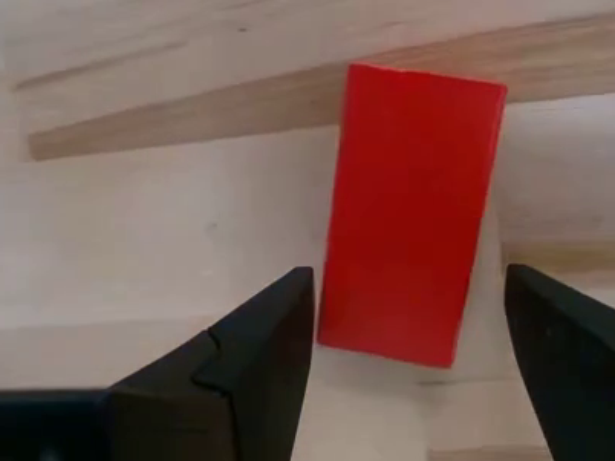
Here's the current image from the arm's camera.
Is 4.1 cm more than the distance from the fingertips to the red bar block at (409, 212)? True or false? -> true
